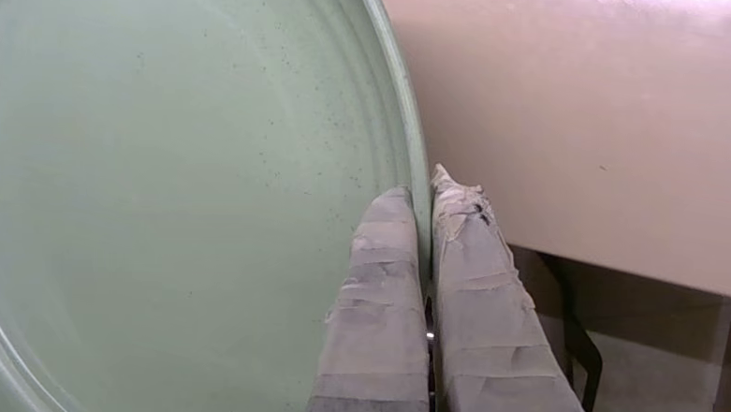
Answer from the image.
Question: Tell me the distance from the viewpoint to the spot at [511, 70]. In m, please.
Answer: 0.207

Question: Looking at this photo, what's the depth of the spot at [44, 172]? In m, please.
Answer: 0.189

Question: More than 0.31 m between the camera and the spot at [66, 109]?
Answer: nope

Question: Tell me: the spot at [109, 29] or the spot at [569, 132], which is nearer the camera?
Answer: spot at [109, 29]

